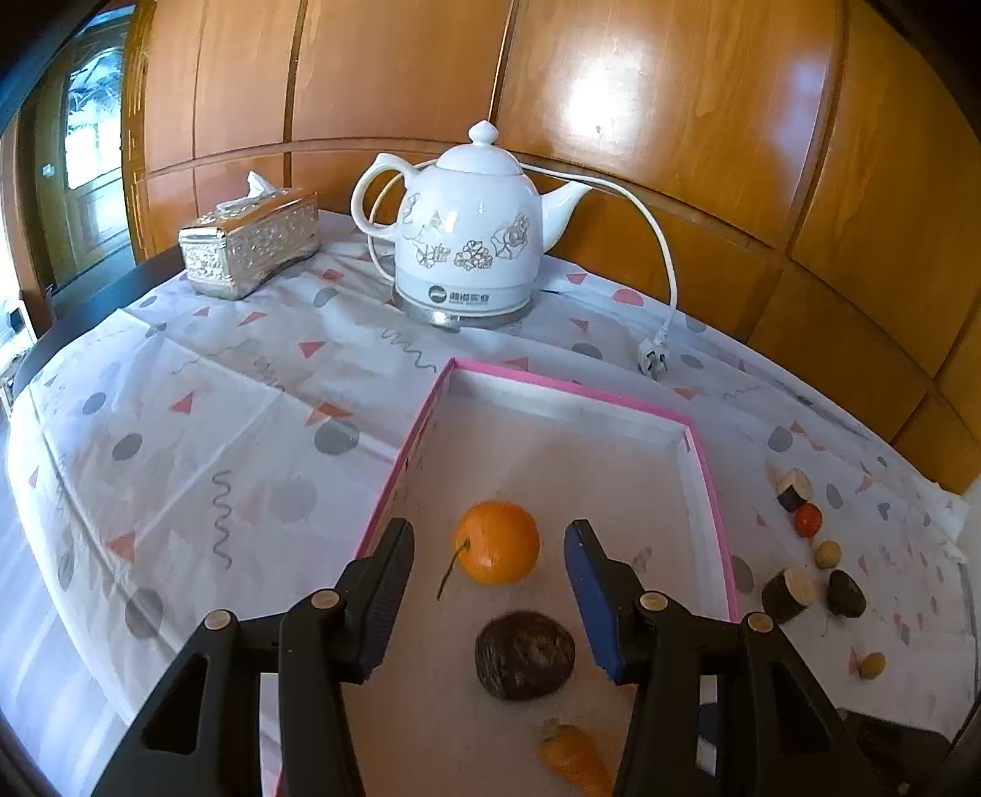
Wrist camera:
<question>What's the actual width across the orange seen at (495, 537)? (Unit: centimetres)</question>
<answer>3.9</answer>
<question>Which one is less deep in the scene, the dark brown fruit seen at (526, 654) or the orange seen at (495, 537)?</question>
<answer>dark brown fruit</answer>
<question>Let me know the depth of the white kettle seen at (471, 230). (Unit: centimetres)</question>
<answer>29.1</answer>
<question>What's the length of the vector from the dark brown fruit seen at (526, 654) to the orange seen at (495, 537)? (Unit: centimetres)</question>
<answer>5.3</answer>
